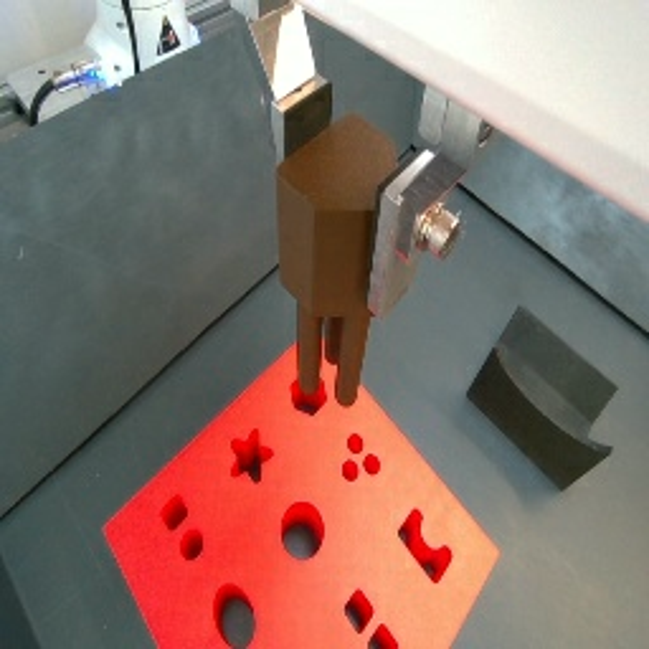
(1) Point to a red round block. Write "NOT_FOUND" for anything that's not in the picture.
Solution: NOT_FOUND
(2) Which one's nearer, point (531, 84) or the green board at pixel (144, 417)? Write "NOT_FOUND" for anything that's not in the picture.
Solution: NOT_FOUND
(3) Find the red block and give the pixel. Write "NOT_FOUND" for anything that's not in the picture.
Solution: (242, 419)
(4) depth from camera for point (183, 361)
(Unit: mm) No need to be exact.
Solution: 438 mm.
